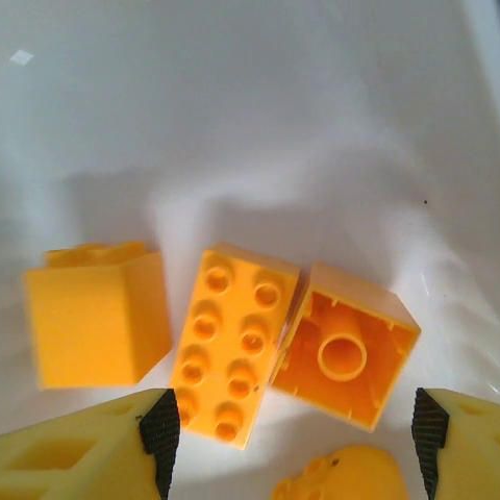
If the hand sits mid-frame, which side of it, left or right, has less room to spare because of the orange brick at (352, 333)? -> right
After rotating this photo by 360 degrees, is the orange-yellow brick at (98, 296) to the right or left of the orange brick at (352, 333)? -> left
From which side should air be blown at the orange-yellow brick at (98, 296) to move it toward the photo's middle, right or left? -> left
